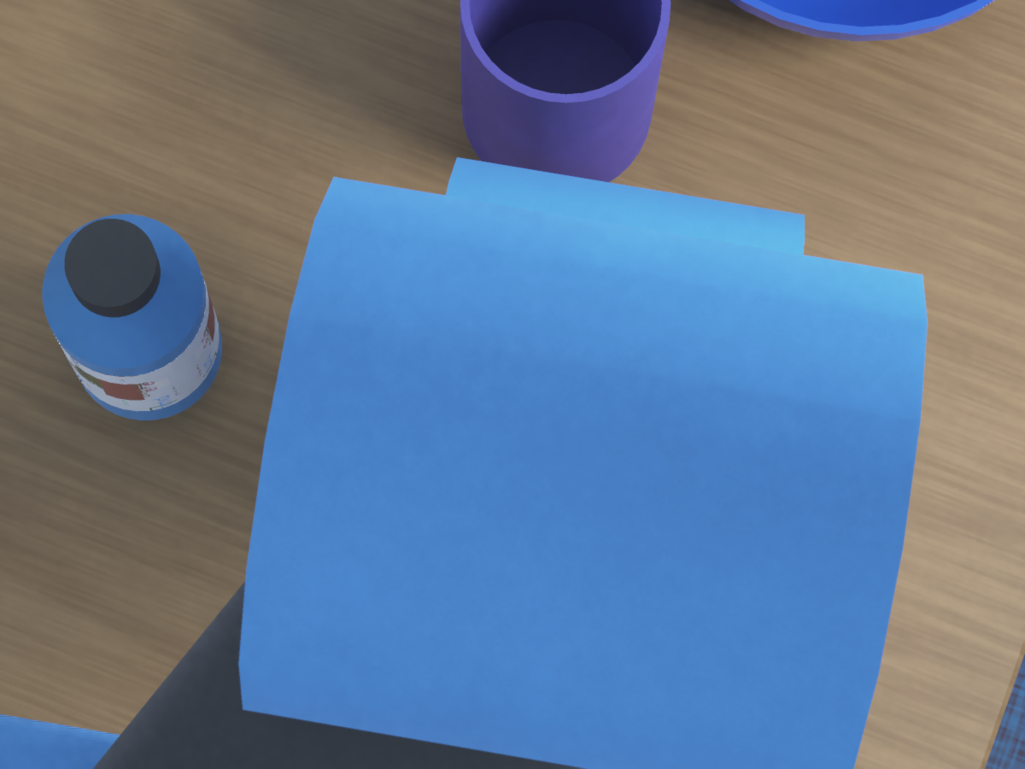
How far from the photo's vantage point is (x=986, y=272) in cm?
105.3

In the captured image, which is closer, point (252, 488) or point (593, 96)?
point (593, 96)

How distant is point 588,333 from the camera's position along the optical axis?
478 millimetres

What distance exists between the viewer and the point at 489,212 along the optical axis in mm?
504

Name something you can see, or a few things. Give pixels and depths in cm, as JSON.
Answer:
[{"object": "bottle", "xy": [133, 316], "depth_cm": 94.6}]

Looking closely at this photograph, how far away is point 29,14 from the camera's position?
1072mm

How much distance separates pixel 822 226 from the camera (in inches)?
41.58

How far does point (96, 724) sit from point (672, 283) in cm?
56.7

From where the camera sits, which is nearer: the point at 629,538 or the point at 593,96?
the point at 629,538

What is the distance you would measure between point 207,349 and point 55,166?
0.348ft

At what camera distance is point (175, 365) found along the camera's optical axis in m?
0.979

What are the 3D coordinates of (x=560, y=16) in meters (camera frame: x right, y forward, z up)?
(0.018, 1.066, 0.137)

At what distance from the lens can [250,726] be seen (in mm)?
543

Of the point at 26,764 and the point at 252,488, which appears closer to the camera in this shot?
the point at 26,764

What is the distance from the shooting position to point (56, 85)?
106.5cm

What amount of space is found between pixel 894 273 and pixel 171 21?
2.004 ft

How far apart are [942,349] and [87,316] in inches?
12.33

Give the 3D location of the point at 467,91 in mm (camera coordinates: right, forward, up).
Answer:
(-16, 1013, 103)
